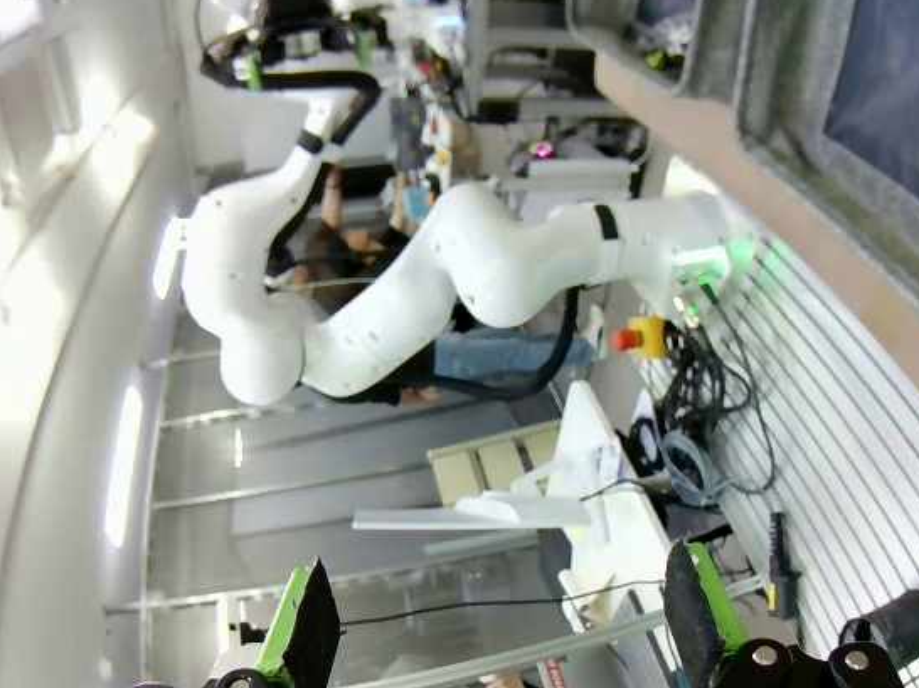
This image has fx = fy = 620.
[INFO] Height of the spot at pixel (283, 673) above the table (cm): 42.3
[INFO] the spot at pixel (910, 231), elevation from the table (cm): 0.0
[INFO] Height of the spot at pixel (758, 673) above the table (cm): 34.3
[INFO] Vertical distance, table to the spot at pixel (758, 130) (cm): 5.4
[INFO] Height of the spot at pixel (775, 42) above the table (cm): 5.0
